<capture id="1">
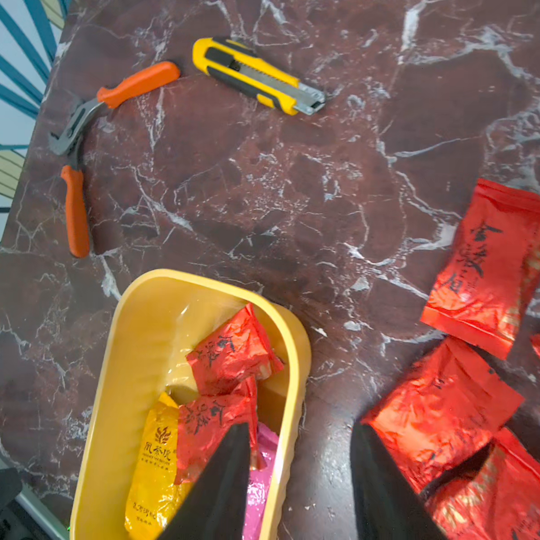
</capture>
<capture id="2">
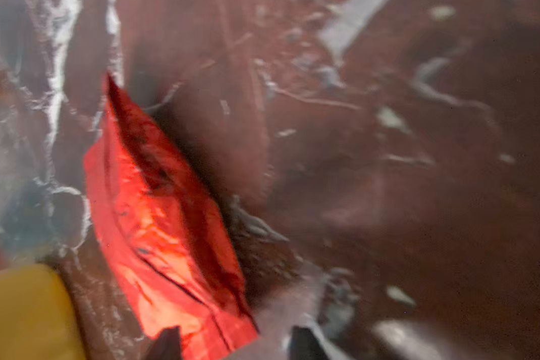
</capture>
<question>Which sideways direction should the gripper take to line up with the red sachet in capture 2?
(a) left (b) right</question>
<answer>a</answer>
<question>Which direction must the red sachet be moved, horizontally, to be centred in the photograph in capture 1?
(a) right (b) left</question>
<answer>b</answer>
